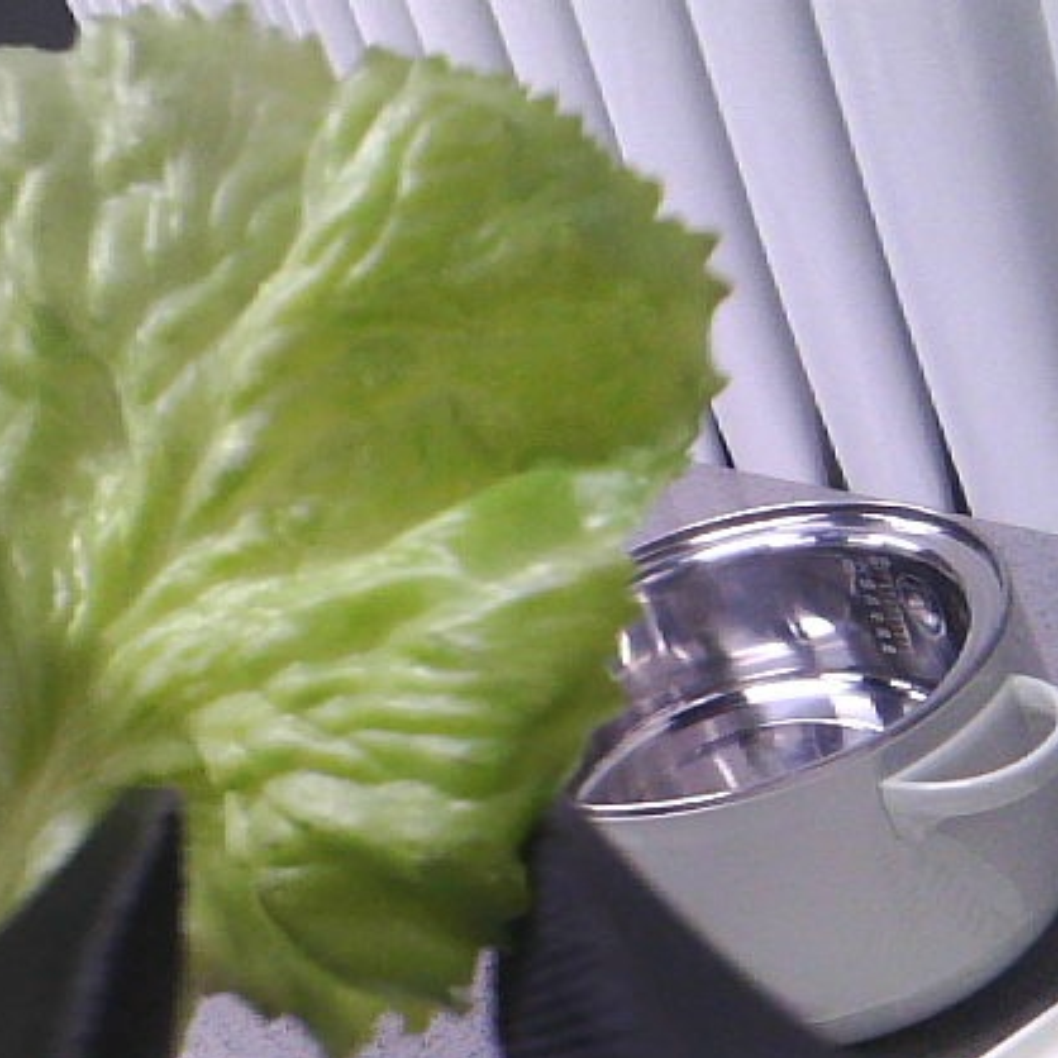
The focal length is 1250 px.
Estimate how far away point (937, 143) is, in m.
0.71
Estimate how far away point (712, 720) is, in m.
0.64
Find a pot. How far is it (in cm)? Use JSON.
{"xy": [836, 773], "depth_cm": 43.4}
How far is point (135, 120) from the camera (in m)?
0.14
